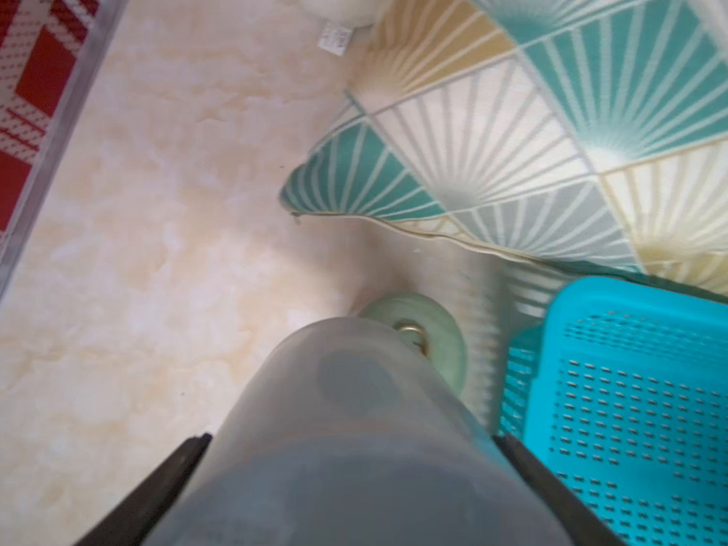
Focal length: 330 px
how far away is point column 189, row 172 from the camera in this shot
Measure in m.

About 0.284m.

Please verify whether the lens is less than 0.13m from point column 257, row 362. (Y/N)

N.

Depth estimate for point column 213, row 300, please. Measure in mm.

About 277mm.

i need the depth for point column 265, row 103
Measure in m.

About 0.297m.

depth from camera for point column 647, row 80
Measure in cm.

About 15.9cm.

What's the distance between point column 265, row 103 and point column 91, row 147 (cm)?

About 15.7cm.

